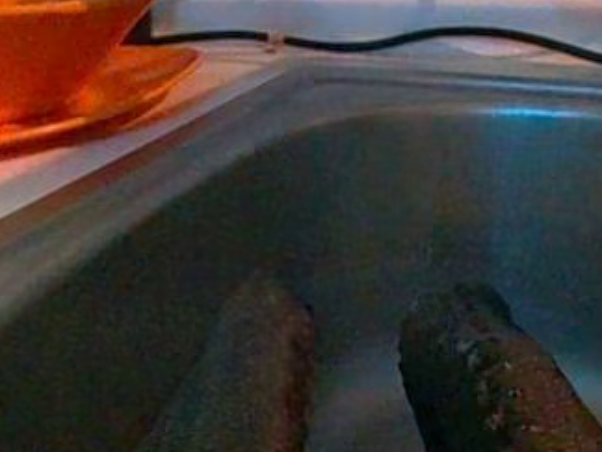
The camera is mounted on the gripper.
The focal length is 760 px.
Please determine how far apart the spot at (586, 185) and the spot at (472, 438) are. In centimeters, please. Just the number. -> 33.0
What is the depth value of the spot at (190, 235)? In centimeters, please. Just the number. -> 29.1
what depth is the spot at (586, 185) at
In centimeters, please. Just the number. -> 37.3
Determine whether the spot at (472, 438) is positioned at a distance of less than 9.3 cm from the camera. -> Yes.
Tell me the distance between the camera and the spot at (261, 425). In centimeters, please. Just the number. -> 6.7
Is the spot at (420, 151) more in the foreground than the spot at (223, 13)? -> Yes.
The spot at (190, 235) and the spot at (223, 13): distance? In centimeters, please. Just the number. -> 27.3
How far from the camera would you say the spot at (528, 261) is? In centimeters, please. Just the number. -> 39.4
